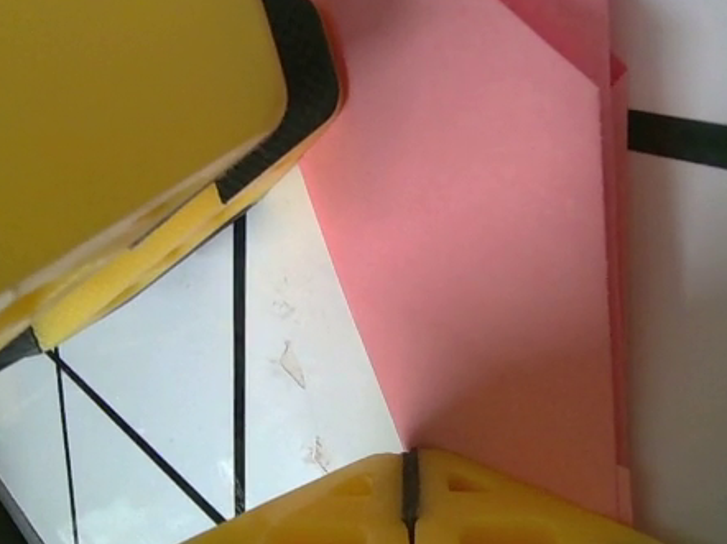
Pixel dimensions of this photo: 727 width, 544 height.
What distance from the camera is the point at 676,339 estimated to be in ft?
0.212

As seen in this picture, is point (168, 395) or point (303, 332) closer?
point (303, 332)

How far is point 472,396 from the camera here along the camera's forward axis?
82mm

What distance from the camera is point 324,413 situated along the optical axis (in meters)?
0.112

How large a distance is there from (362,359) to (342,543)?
34mm

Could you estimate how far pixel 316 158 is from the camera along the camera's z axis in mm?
93

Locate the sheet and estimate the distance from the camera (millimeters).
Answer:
[481,209], 75 millimeters

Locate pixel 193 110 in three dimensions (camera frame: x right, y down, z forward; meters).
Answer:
(-0.014, -0.013, 0.052)

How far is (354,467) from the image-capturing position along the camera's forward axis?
0.084m

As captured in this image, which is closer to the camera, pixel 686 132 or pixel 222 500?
pixel 686 132

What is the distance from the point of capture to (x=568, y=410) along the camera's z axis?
0.238ft

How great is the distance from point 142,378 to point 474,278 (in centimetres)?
11.3

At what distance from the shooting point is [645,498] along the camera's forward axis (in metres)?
0.071

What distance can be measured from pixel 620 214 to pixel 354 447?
0.061 m

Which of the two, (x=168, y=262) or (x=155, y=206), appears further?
(x=168, y=262)

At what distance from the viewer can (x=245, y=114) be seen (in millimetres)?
55

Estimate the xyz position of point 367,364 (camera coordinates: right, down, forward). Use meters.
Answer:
(0.001, 0.014, 0.101)

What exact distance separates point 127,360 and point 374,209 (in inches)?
4.20
